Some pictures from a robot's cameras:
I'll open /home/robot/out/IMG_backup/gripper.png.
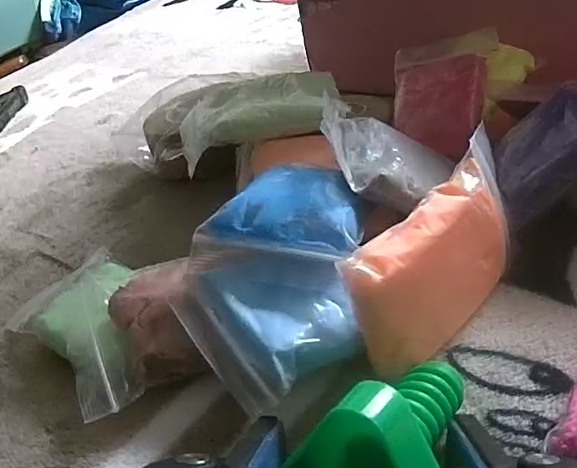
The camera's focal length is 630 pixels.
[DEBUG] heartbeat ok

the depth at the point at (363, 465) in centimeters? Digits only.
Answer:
11.1
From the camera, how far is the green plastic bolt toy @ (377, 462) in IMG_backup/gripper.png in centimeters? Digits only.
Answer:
10.9
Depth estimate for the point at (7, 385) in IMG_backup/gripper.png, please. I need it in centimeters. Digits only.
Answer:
20.1
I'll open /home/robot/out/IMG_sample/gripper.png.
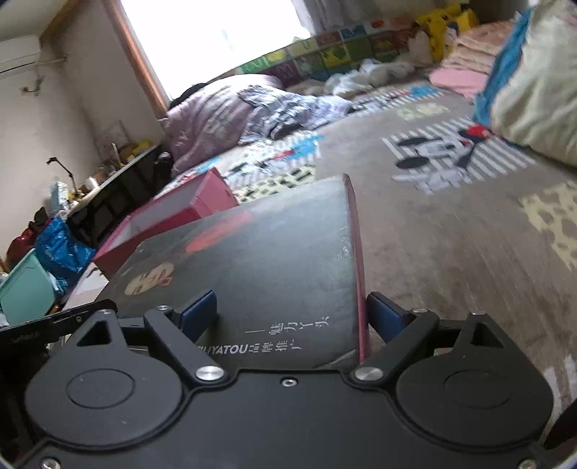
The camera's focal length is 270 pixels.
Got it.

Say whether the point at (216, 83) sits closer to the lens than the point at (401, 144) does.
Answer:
no
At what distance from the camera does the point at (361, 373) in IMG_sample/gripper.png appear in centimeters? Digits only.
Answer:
5.6
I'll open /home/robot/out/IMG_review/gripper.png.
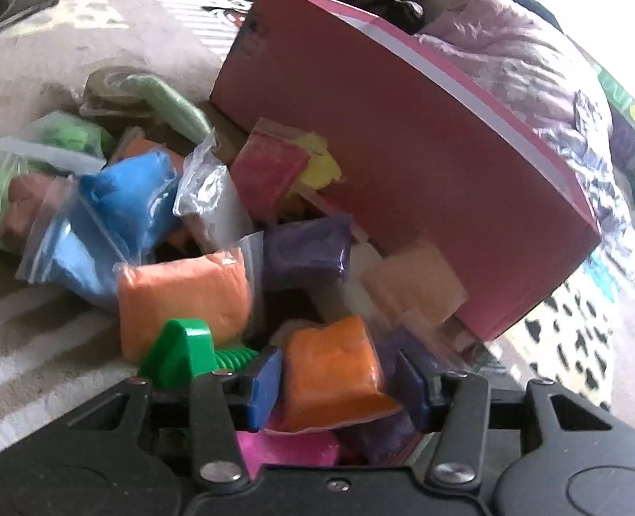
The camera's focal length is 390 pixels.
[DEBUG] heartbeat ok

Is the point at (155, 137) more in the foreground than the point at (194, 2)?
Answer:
yes
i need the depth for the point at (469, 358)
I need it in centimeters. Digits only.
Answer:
18.9
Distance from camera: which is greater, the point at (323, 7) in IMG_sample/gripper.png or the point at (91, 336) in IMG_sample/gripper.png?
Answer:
point at (323, 7) in IMG_sample/gripper.png
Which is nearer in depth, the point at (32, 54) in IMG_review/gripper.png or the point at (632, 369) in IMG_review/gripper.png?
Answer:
point at (32, 54) in IMG_review/gripper.png
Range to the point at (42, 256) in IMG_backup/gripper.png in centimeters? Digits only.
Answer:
26.3
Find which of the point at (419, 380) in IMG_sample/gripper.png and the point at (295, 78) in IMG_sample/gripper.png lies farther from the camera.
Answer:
point at (295, 78) in IMG_sample/gripper.png
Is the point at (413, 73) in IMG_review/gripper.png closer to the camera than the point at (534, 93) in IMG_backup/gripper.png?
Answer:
yes
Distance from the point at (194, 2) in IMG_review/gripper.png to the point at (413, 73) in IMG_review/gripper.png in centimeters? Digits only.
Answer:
43.0
